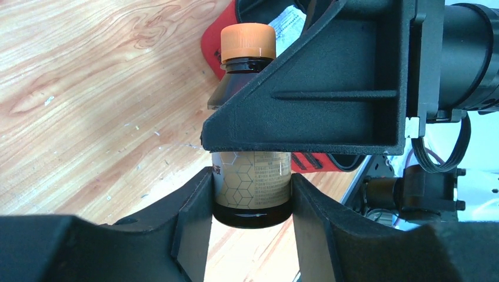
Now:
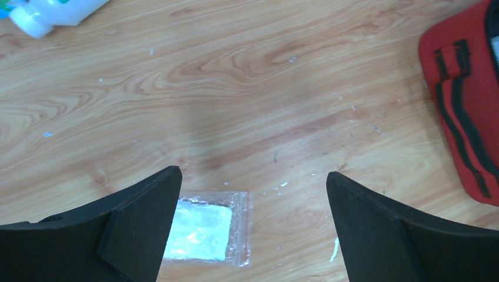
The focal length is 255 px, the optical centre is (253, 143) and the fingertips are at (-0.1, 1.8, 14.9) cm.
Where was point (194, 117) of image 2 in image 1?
out of view
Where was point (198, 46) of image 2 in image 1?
out of view
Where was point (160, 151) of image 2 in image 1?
out of view
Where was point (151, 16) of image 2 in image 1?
out of view
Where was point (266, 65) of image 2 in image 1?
[6, 118]
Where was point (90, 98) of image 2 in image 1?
out of view
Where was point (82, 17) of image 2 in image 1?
out of view
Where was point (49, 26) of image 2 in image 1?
out of view
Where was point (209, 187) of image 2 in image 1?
out of view
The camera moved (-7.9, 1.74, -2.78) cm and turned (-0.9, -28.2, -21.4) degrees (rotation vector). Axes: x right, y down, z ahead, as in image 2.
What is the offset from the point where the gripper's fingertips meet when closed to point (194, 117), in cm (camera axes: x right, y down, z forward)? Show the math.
Same point in image 1: out of view, so can't triangulate
Depth: about 29.6 cm
Right of the camera = (x - centre x) * depth / focal length = (194 - 253) * 29.6 / 255 = -6.8 cm
Down from the camera = (y - centre y) * depth / focal length = (117 - 143) * 29.6 / 255 = -3.0 cm
From the fingertips = (right, down, depth) - fingertips = (-6.8, -3.0, 29.6) - (-0.1, 1.8, 14.9) = (-6.7, -4.8, 14.7) cm
Between the fingers? no
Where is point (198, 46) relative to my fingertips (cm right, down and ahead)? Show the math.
Same point in image 1: out of view, so can't triangulate
Depth: about 29.5 cm
Right of the camera: about -6.5 cm
Down from the camera: about -11.3 cm
From the fingertips = (right, down, depth) - fingertips = (-6.5, -11.3, 29.5) - (-0.1, 1.8, 14.9) = (-6.4, -13.1, 14.6) cm
Between the fingers? no
